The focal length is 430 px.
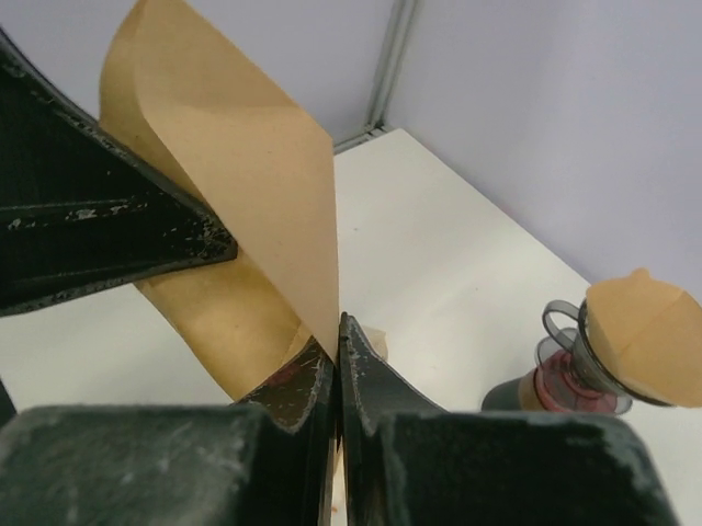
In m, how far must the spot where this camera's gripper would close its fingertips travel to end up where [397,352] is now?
0.406

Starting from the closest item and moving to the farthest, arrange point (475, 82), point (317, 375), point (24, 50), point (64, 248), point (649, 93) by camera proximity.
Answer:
point (317, 375), point (64, 248), point (24, 50), point (649, 93), point (475, 82)

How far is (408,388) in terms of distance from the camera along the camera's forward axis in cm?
8.7

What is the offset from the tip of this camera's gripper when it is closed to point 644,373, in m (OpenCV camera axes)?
(0.222, 0.059, 0.167)

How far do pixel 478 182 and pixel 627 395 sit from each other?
0.498m

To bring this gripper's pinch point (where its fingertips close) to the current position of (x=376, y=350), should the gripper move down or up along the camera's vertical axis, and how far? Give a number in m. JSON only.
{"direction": "down", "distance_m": 0.059}

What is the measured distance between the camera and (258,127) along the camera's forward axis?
0.135 m

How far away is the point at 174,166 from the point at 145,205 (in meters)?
0.016

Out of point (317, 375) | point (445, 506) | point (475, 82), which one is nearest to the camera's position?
point (445, 506)

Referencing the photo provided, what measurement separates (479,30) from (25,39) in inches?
22.36

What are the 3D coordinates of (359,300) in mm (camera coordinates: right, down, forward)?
(11, 46, 575)

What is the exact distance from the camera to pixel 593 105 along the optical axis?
0.569 meters

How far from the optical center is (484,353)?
564 mm

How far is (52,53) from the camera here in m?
0.413

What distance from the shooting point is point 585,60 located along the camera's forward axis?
0.552m

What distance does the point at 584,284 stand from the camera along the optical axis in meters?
0.677

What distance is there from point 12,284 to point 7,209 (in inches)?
0.79

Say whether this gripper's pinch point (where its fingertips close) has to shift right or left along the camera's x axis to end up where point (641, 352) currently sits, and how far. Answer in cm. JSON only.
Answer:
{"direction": "right", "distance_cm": 22.5}

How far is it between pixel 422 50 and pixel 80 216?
723mm

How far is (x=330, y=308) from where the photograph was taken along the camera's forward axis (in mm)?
135

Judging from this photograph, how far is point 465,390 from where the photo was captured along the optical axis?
527 millimetres

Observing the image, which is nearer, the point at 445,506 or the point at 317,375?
the point at 445,506

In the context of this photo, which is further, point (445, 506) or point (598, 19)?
point (598, 19)

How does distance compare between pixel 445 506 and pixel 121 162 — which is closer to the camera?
pixel 445 506

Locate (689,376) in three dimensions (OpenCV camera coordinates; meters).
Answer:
(0.251, 0.081, 0.315)

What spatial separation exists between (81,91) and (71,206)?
432 millimetres

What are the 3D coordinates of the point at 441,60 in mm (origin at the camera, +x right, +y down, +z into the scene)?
(150, -341, 706)
